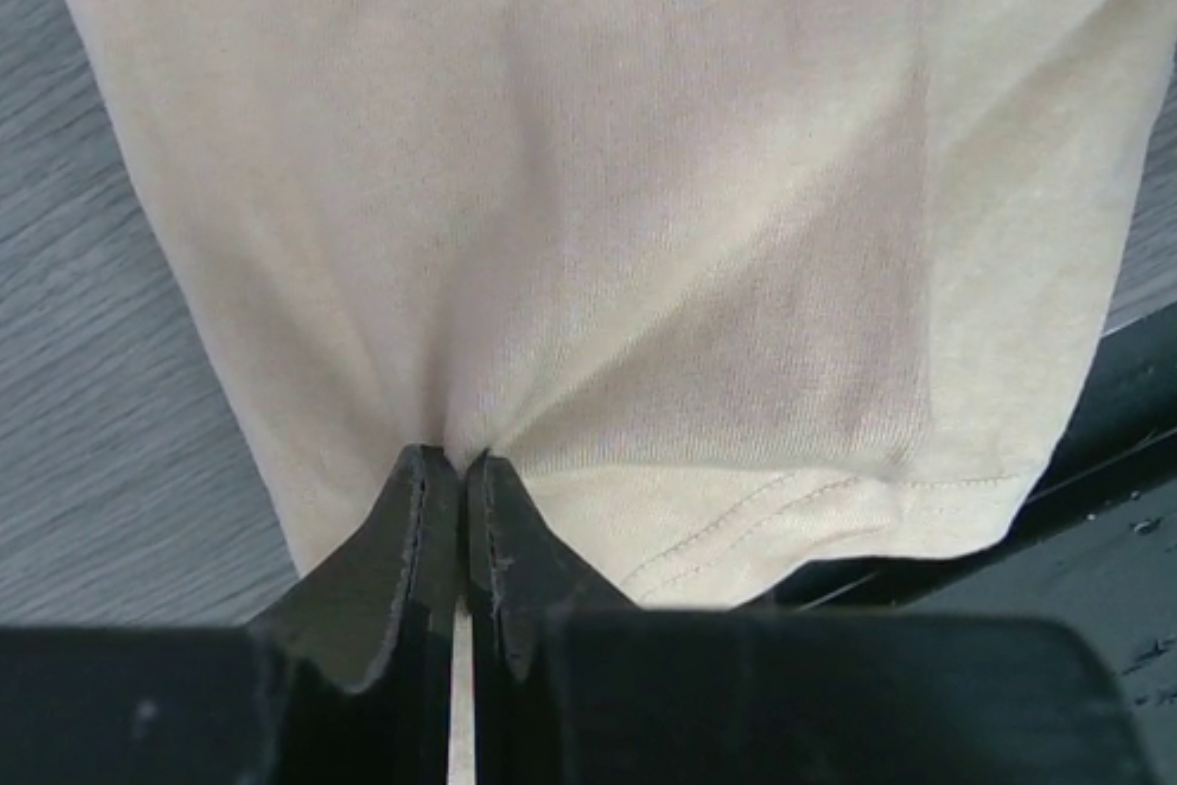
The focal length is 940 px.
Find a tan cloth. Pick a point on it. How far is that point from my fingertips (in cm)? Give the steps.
Where the fingertips would meet: at (458, 475), depth ≈ 14.9 cm
Tan cloth: at (670, 143), depth ≈ 15.6 cm
Ahead = object depth - fingertip depth = 15.6 - 14.9 = 0.7 cm
Right of the fingertips ≈ 3.5 cm
Down from the fingertips ≈ -5.5 cm
Distance = √(ahead² + right² + down²) = √(0.7² + 3.5² + (-5.5)²) = 6.6 cm
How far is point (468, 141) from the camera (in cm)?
16.2
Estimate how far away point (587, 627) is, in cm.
3.4
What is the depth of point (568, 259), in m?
0.154
